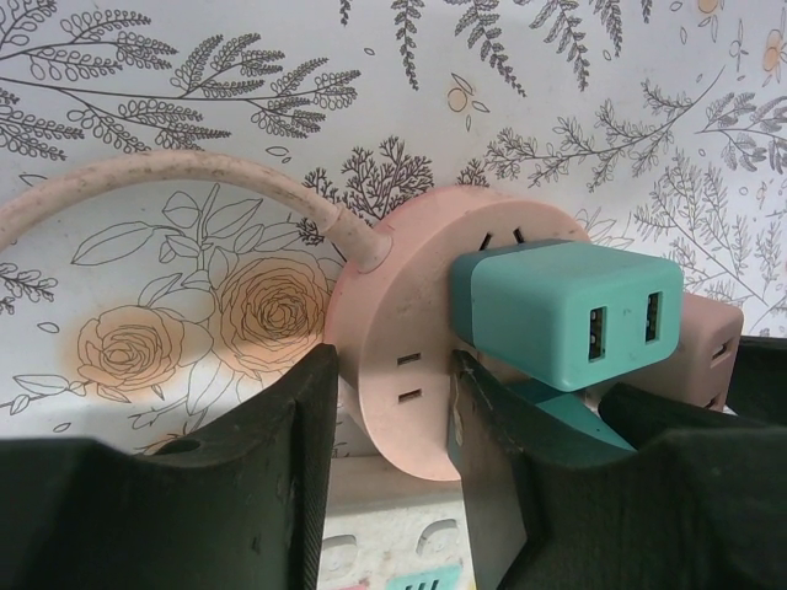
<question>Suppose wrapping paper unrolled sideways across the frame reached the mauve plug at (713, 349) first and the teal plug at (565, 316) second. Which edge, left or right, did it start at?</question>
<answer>right</answer>
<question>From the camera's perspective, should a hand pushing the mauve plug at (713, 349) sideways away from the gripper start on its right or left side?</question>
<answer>left</answer>
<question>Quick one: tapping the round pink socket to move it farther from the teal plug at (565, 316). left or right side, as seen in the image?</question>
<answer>right</answer>
